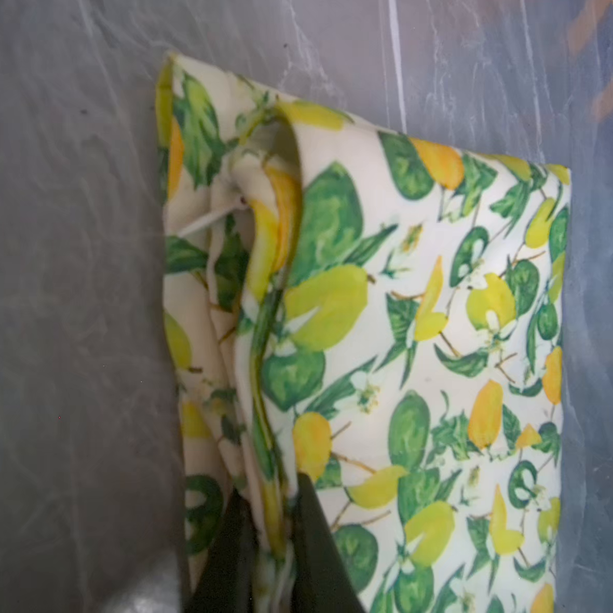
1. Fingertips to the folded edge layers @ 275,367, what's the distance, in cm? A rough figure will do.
approx. 4 cm
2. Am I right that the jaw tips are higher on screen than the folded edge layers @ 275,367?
no
